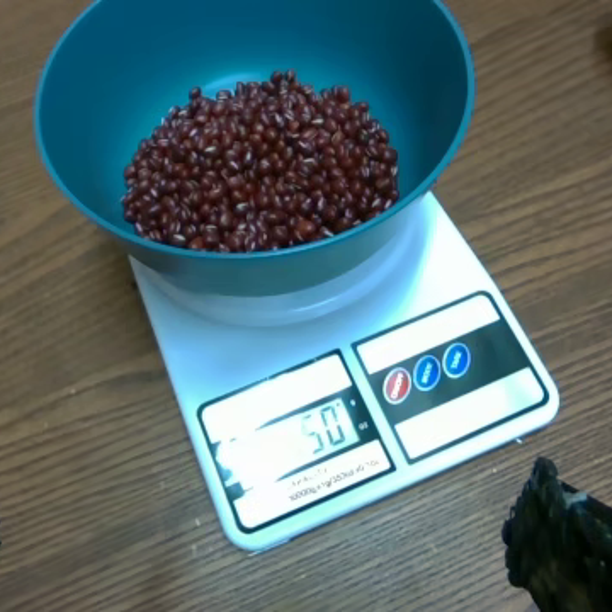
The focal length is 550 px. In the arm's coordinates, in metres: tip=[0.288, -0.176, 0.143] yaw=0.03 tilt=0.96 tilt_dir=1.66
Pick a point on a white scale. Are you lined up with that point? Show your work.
White scale: pixel (356, 381)
Where the gripper would land if lowered vertically: (286, 563)
Gap right in the picture ≈ 0.031 m
Gap up in the picture ≈ 0.070 m
Picture right, in the arm's axes = (cos(yaw), sin(yaw)) = (cos(0.03), sin(0.03)) = (1.000, 0.030)
Picture up, in the arm's axes = (-sin(yaw), cos(yaw)) = (-0.030, 1.000)
Move = gap right × picture right + gap up × picture up = 0.031 × (1.000, 0.030) + 0.070 × (-0.030, 1.000) = (0.029, 0.071) m
Target = tip + move = (0.288, -0.176) + (0.029, 0.071) = (0.317, -0.105) m
Length of the move = √(0.029² + 0.071²) = 0.077 m
Lined up (within 0.02 m)? 0.077 ≥ 0.02, so no
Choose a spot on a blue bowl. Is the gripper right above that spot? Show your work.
Blue bowl: pixel (141, 50)
Where the gripper would land if lowered vertically: (286, 563)
Gap right in the picture ≈ -0.064 m
Gap up in the picture ≈ 0.214 m
Picture right, in the arm's axes = (cos(yaw), sin(yaw)) = (cos(0.03), sin(0.03)) = (1.000, 0.030)
Picture up, in the arm's axes = (-sin(yaw), cos(yaw)) = (-0.030, 1.000)
Move = gap right × picture right + gap up × picture up = -0.064 × (1.000, 0.030) + 0.214 × (-0.030, 1.000) = (-0.070, 0.212) m
Target = tip + move = (0.288, -0.176) + (-0.070, 0.212) = (0.218, 0.036) m
Length of the move = √((-0.070)² + 0.212²) = 0.223 m
Lined up (within 0.02 m)? 0.223 ≥ 0.02, so no
